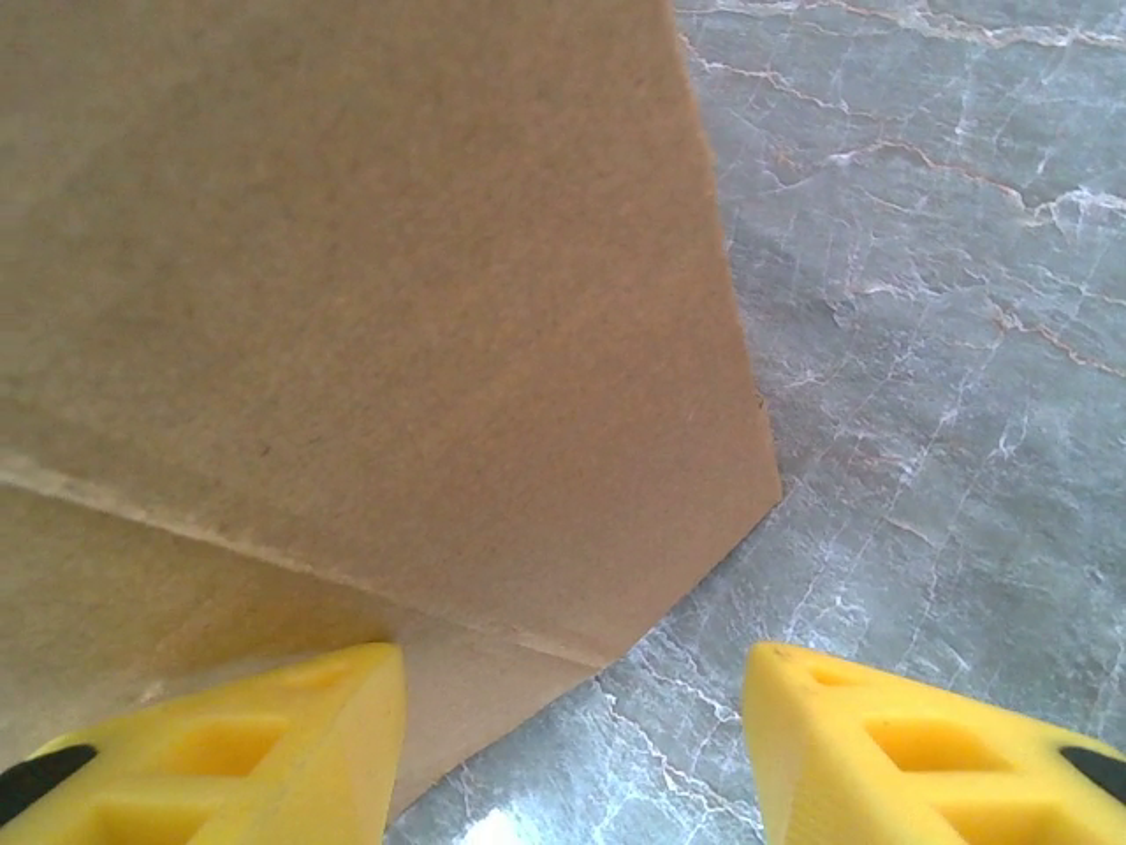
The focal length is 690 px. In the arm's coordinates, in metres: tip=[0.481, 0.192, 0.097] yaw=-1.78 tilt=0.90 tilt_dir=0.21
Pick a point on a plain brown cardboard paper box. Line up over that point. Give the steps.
Plain brown cardboard paper box: pixel (377, 360)
Where the gripper would land: (723, 670)
Gap right in the image ≈ 0.005 m (measured in the arm's xy plane; from this camera angle, the point appears left of the landing spot)
Gap up in the image ≈ 0.027 m
Image right, in the arm's axes = (cos(yaw), sin(yaw)) = (cos(-1.78), sin(-1.78)) = (-0.208, -0.978)
Image up, in the arm's axes = (-sin(yaw), cos(yaw)) = (0.978, -0.208)
Move = gap right · image right + gap up · image up = 0.005 · (-0.208, -0.978) + 0.027 · (0.978, -0.208) = (0.025, -0.011) m
Goal = tip + move = (0.481, 0.192) + (0.025, -0.011) = (0.506, 0.181) m
Distance to move = √(0.025² + (-0.011)²) = 0.027 m
Lined up before moving (within 0.02 m)? 0.027 ≥ 0.02, so no
